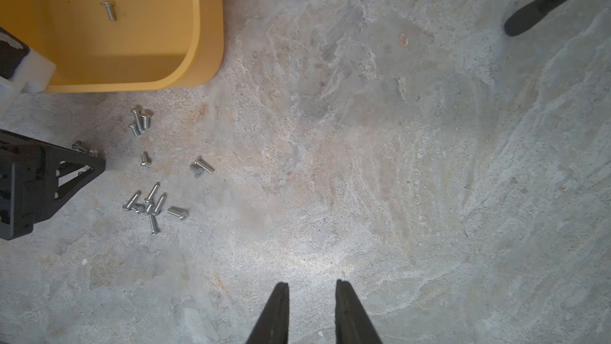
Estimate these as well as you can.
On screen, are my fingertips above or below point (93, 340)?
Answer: Above
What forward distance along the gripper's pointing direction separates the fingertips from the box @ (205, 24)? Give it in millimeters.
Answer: 147 mm
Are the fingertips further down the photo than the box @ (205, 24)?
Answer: Yes
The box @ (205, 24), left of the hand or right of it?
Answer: Left
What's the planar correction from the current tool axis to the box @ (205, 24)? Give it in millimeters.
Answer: Left 89 mm, up 99 mm
